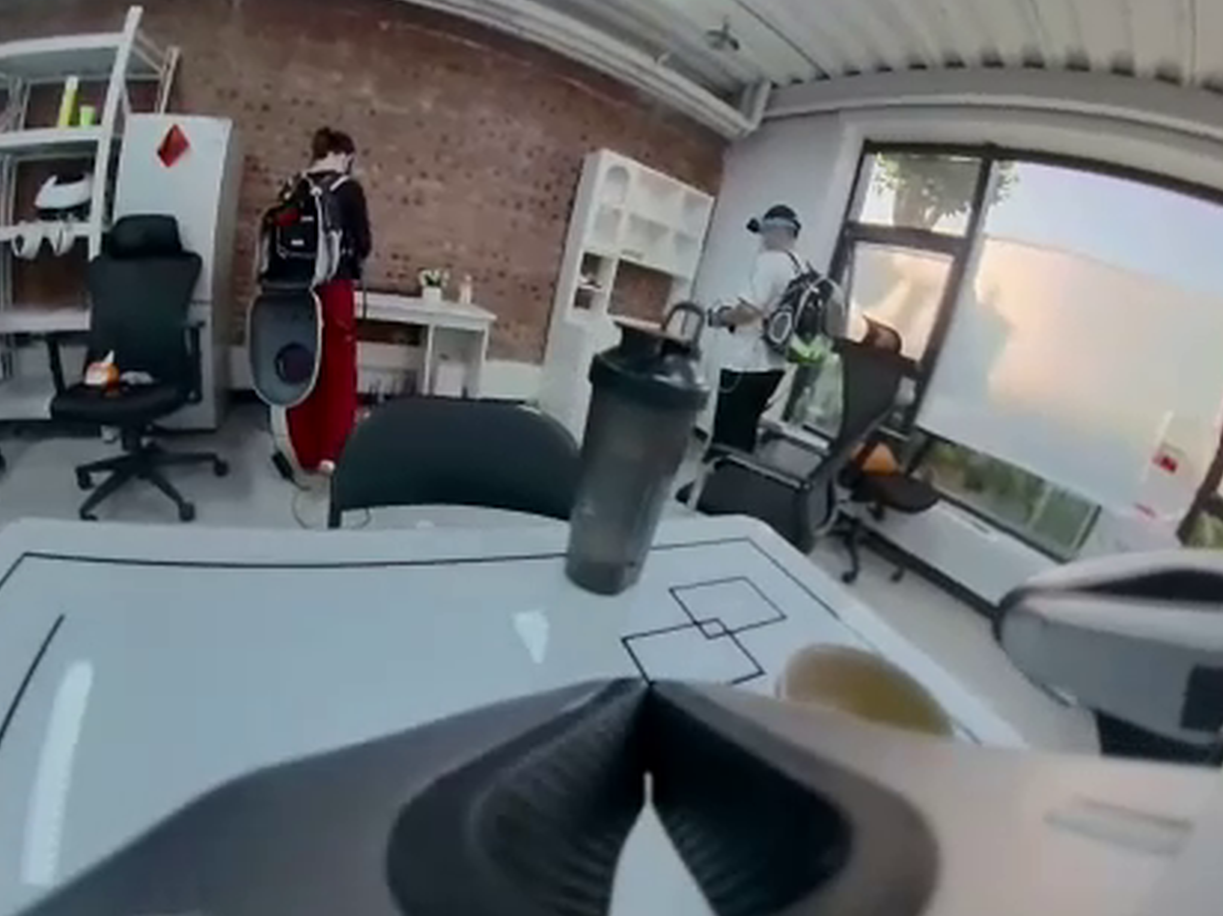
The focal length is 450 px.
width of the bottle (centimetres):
8.1
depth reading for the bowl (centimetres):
27.9
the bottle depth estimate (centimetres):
32.8
